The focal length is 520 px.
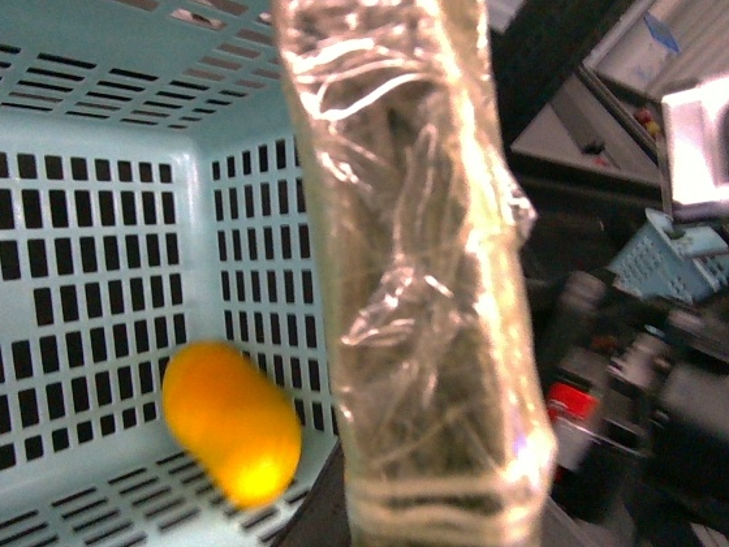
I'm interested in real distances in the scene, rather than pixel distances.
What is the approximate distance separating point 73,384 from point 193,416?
7.4 centimetres

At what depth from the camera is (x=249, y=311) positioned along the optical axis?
0.33 meters

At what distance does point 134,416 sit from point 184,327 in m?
0.07

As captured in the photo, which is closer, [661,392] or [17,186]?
[661,392]

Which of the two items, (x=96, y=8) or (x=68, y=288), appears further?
(x=68, y=288)

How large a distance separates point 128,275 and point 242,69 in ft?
0.49

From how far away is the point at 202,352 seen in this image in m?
0.33

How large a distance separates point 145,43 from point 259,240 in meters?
0.13

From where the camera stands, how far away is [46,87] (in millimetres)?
244

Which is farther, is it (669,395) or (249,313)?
(249,313)

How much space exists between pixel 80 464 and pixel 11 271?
11.8cm

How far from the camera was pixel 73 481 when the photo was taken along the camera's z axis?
292 millimetres

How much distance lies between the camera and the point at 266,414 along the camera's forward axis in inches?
11.65

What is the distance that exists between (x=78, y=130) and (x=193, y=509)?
0.726 ft

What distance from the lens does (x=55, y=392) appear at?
0.970ft

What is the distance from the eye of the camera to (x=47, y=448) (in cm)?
28.9

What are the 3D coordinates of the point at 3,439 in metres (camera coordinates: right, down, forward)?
(-0.196, 0.090, 0.275)

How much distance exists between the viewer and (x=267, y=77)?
0.848 feet

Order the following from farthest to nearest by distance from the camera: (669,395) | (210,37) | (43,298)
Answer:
(43,298)
(210,37)
(669,395)

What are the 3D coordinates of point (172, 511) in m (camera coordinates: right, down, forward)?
(-0.103, 0.128, 0.273)

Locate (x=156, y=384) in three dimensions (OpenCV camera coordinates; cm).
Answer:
(-13.5, 7.3, 33.4)

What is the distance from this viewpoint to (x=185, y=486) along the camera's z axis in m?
0.29

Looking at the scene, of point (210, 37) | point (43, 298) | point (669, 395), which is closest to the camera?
point (669, 395)
